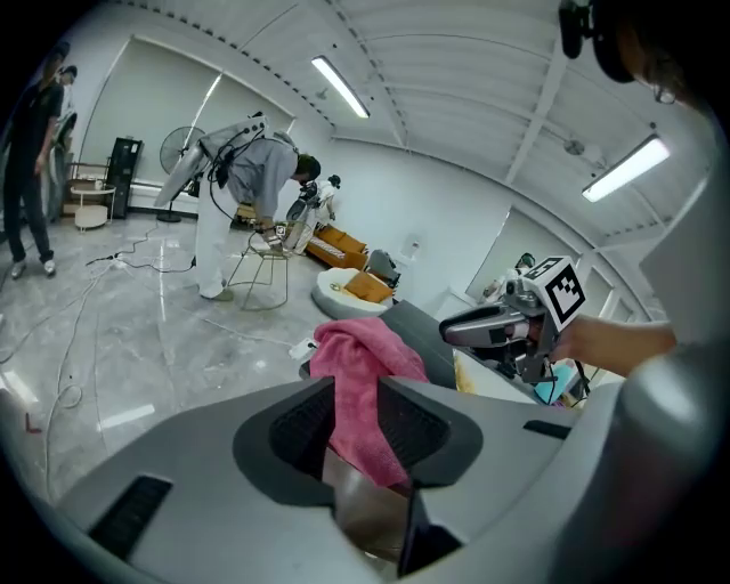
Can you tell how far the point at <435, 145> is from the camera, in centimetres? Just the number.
247.9
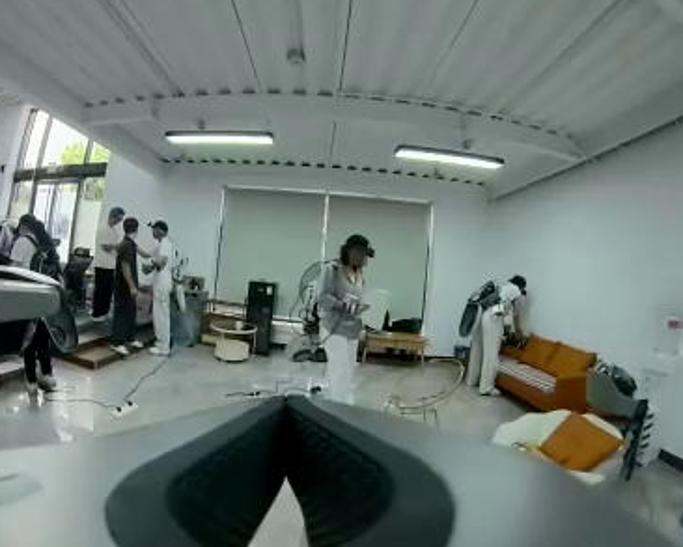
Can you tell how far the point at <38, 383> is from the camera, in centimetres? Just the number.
158.1
